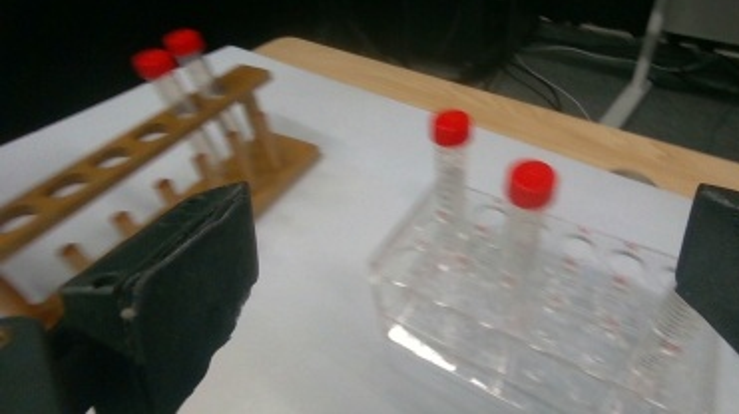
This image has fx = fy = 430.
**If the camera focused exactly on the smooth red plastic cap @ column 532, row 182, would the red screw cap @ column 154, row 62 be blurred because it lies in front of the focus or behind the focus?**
behind the focus

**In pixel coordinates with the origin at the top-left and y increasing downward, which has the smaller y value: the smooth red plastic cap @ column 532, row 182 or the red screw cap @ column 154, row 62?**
the red screw cap

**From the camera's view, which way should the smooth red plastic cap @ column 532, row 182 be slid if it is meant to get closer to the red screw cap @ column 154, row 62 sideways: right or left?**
left

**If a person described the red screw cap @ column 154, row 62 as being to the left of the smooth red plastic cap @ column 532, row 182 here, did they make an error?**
no

